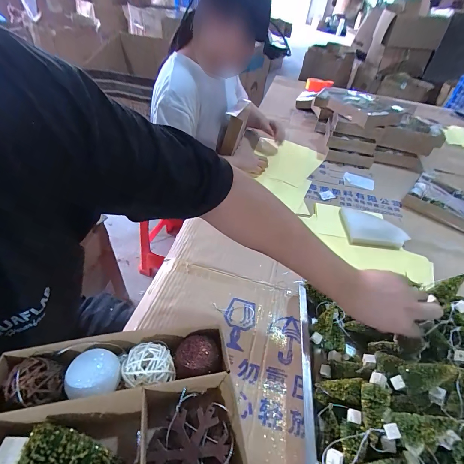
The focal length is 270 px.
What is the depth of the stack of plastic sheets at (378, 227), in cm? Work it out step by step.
Edge pixels: (341, 223), (409, 238)
Actual size ≈ 18.3 cm
Size in pixels = √((409 − 341)² + (238 − 223)²) = 70 px
Depth = focal length × actual size ÷ size in pixels = 270 × 18.3 ÷ 70 = 70.6 cm
